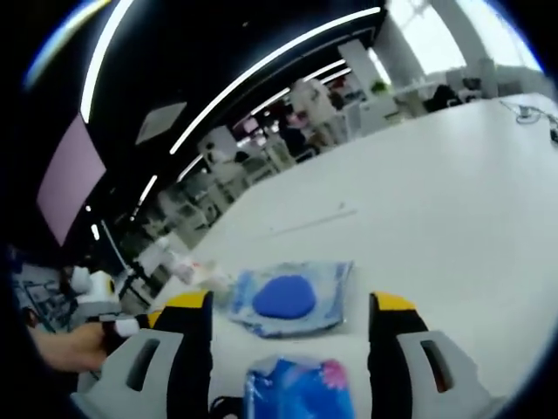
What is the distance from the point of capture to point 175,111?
249.9 centimetres

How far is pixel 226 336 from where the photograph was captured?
0.252 metres

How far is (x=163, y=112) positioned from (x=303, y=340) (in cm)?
346.9

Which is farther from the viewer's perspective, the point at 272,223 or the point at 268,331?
the point at 272,223

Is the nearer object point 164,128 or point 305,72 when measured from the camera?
point 164,128

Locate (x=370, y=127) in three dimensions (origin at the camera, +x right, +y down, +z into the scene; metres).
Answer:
(1.232, -1.285, 2.385)

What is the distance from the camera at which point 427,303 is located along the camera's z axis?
140 millimetres

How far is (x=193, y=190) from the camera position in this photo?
182.61 inches

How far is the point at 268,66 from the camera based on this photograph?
370.1 centimetres

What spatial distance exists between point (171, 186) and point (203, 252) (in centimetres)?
484.7

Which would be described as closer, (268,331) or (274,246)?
(268,331)

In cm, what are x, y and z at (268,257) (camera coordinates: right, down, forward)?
(-4.2, 9.8, 39.5)

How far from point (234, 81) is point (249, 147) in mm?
1597

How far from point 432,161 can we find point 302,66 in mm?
5397

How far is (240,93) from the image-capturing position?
4084 mm

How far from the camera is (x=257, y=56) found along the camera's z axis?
2.748 metres

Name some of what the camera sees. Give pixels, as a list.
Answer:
- small blue packet (302, 388)

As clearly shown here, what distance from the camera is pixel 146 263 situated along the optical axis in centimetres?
160.5
